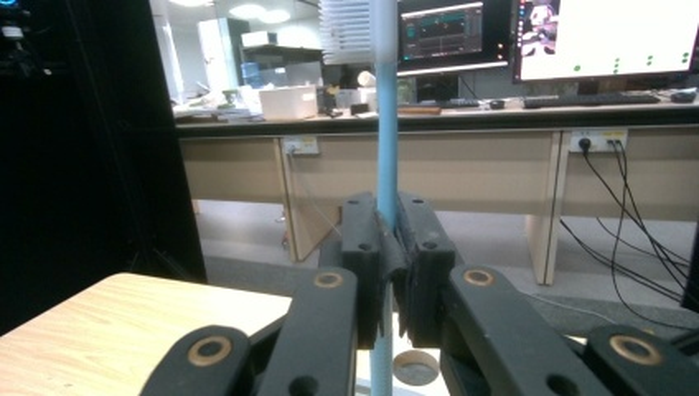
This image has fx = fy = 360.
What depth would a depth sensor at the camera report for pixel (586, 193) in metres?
1.30 m or so.

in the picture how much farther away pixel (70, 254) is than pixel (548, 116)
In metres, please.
Depth difference is 0.32 m.

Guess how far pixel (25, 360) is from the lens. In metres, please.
Maybe 0.43 m.

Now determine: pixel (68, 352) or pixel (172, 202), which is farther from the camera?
Pixel (172, 202) lies farther out.

